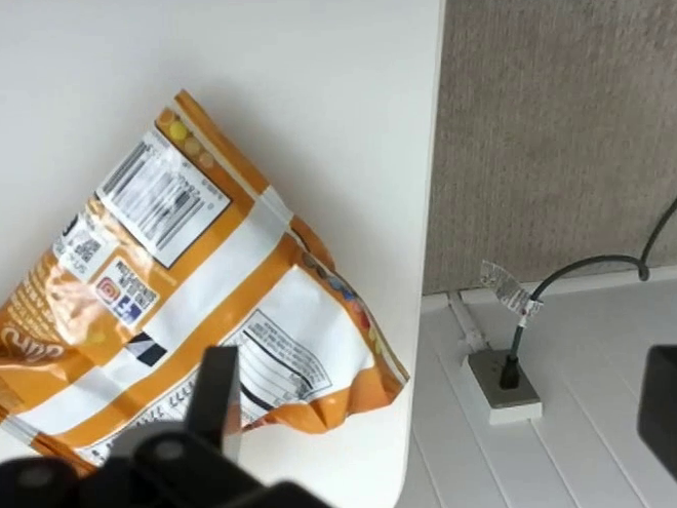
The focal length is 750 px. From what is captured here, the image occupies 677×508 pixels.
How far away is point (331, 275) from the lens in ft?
0.861

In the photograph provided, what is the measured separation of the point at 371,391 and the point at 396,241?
2.32 inches

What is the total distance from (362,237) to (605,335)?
3.298 feet

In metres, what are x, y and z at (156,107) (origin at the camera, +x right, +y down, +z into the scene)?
(-0.060, -0.048, 0.248)

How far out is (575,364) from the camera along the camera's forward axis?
1148 millimetres

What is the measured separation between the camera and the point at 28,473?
102 millimetres

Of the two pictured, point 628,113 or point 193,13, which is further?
point 628,113

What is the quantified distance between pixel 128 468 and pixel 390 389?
7.04 inches

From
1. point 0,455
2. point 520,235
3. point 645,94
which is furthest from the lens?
point 520,235

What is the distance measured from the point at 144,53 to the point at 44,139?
45mm

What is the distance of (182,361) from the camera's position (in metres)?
0.254

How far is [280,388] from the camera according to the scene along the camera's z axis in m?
0.267

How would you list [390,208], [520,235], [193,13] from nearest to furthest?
1. [193,13]
2. [390,208]
3. [520,235]

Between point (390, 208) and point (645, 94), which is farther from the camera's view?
point (645, 94)

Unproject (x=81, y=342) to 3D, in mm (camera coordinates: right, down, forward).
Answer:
(-87, 30, 250)

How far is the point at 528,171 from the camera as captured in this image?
118.7cm

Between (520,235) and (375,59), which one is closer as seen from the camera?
(375,59)

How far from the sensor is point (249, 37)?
0.241 m

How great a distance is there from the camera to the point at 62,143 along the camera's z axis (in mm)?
249

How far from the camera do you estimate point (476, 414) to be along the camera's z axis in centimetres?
107.5

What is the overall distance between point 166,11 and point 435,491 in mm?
859

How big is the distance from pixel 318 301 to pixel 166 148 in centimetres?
7.2

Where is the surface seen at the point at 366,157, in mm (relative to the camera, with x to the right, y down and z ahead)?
(10, -35, 272)
